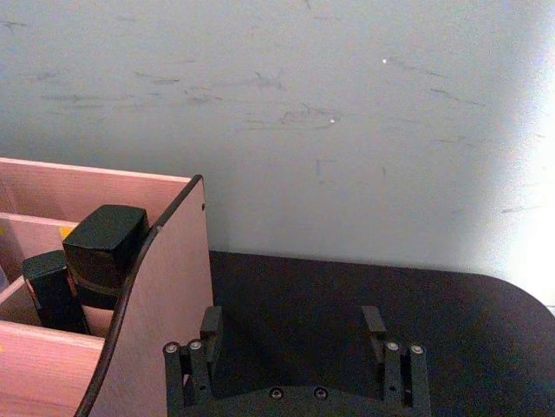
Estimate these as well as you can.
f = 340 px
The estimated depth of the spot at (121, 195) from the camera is ten inches.
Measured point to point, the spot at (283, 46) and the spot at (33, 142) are eleven inches apart.
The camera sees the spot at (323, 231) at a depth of fifteen inches.
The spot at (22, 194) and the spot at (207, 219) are seven inches apart.
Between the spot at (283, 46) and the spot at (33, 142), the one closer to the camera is the spot at (283, 46).
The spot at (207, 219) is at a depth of fifteen inches.
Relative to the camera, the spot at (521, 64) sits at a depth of eleven inches.
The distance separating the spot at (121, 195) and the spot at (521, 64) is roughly thirteen inches.
